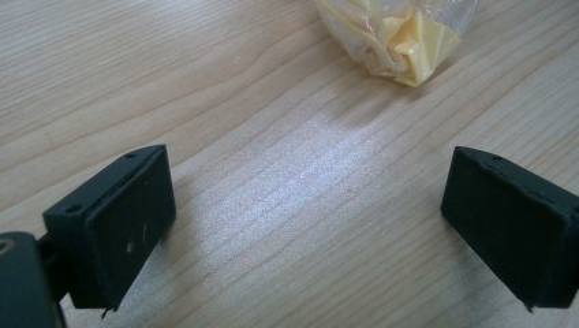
Operator: At what distance from the camera does the surface at 107,157 appear? No need to be exact.
Robot: 105 mm
Operator: I'd like the distance from the camera to the surface at 444,315. No need to be exact.
Robot: 88 mm
Operator: Camera distance of the surface at 441,287? No need to be exact.
Robot: 90 mm
Operator: Figure out whether the surface at 377,260 or the surface at 56,53 is nearer the camera.
Robot: the surface at 377,260
Operator: Is the surface at 549,152 out past 50 mm from the camera? Answer yes or no.
Robot: yes
Operator: Camera distance of the surface at 512,305? No need to be exact.
Robot: 89 mm
Operator: I'm wondering how far the surface at 549,152 is from the surface at 441,287. No need to be exact.
Robot: 68 mm
